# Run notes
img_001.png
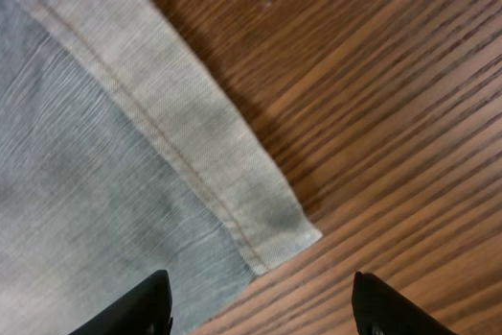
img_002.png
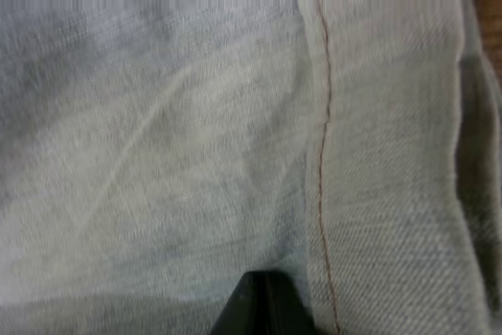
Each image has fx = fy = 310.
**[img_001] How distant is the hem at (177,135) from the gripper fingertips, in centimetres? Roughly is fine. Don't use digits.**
seven centimetres

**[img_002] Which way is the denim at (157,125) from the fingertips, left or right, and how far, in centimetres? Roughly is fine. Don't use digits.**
three centimetres left

